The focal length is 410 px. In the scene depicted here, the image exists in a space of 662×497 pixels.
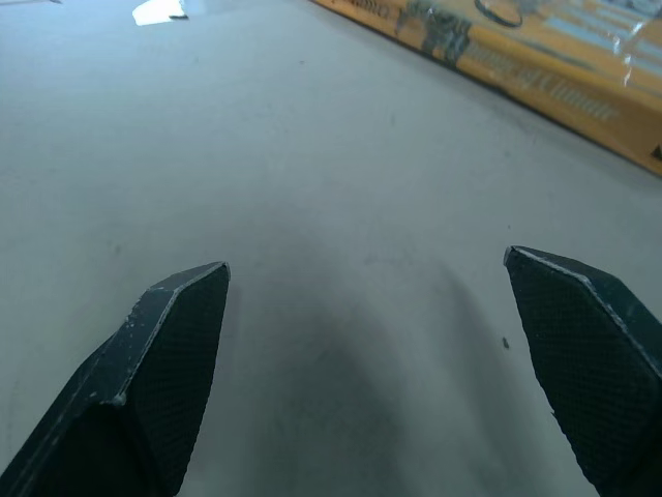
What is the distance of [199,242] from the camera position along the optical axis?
0.427 feet

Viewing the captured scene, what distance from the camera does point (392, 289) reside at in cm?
12.7

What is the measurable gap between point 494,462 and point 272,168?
11.9 centimetres

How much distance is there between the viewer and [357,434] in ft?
0.33

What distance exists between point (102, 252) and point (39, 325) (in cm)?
2.7

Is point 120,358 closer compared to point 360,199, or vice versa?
point 120,358

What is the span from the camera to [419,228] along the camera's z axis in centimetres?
14.3

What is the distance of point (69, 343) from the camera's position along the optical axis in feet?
0.35

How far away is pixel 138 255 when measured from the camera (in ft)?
0.41

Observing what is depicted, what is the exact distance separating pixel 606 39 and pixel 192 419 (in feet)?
0.78

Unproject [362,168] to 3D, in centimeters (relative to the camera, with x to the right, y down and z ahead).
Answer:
(1.2, -3.3, 16.1)

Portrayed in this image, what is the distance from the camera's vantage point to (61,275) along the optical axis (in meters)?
0.12

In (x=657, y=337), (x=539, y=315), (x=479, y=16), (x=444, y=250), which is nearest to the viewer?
(x=657, y=337)

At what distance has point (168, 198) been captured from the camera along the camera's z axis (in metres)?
0.14

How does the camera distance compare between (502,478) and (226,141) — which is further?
(226,141)

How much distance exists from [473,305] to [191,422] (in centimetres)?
8.7

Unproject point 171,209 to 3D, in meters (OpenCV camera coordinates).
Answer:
(-0.054, -0.014, 0.138)

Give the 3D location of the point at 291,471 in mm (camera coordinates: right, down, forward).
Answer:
(-9, 50, 92)

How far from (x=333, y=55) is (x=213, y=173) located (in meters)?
0.11

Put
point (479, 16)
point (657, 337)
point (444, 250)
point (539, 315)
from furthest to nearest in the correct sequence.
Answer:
point (479, 16) → point (444, 250) → point (539, 315) → point (657, 337)

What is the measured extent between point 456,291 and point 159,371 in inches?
3.64

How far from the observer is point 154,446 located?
0.06 meters
